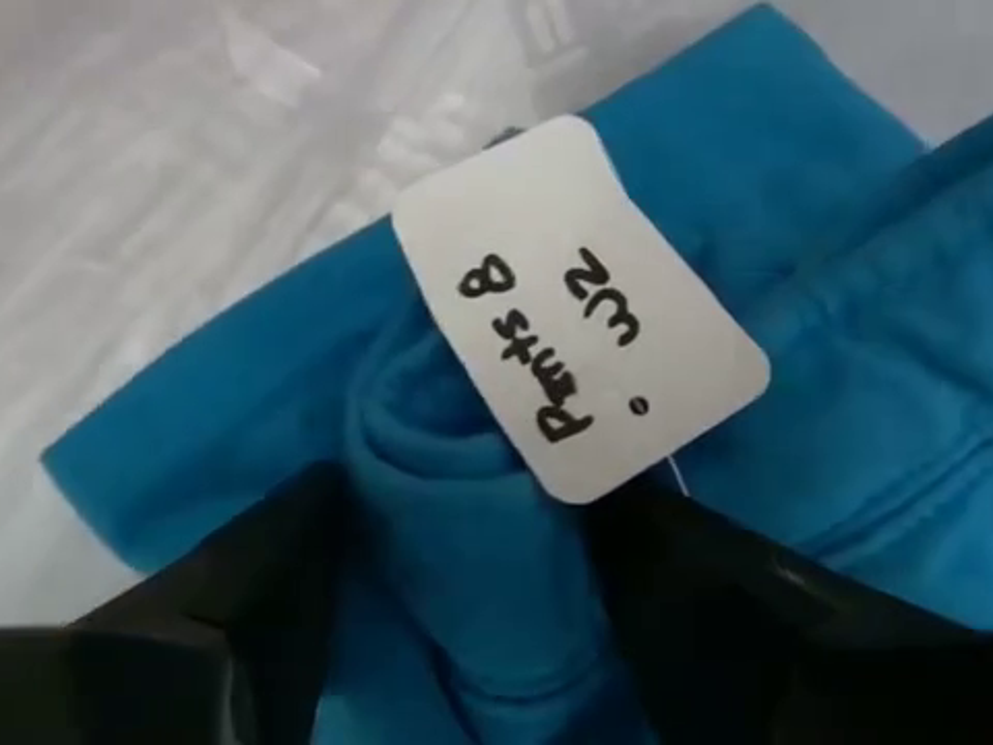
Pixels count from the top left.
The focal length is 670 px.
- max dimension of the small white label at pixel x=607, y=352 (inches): 2.1
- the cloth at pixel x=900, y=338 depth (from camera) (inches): 4.1
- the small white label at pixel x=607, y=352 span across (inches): 1.4
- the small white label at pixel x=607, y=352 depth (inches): 3.8
